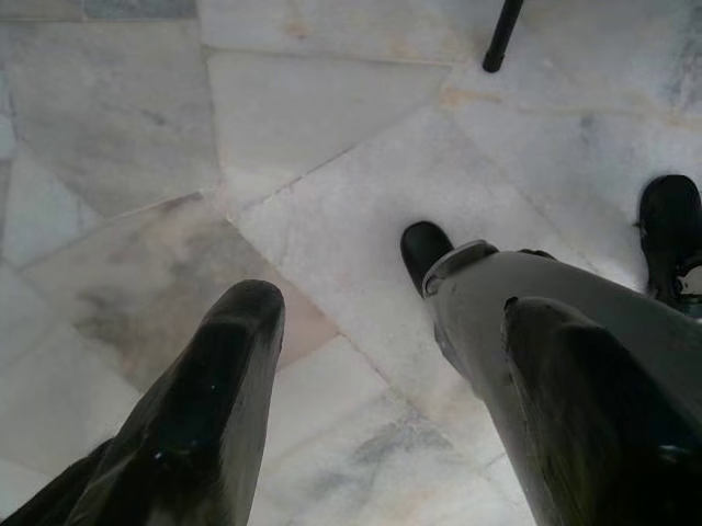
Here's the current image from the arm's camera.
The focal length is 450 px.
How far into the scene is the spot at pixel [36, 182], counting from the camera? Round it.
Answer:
~0.66 m
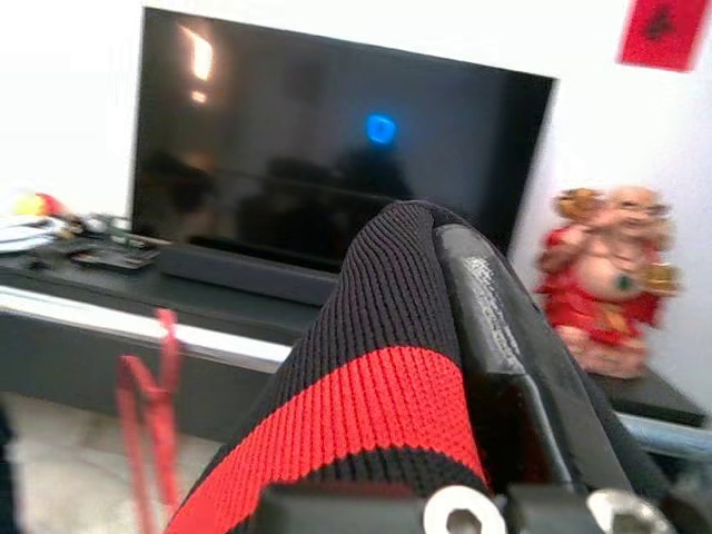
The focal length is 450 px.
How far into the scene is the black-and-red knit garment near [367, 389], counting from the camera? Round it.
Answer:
~0.08 m
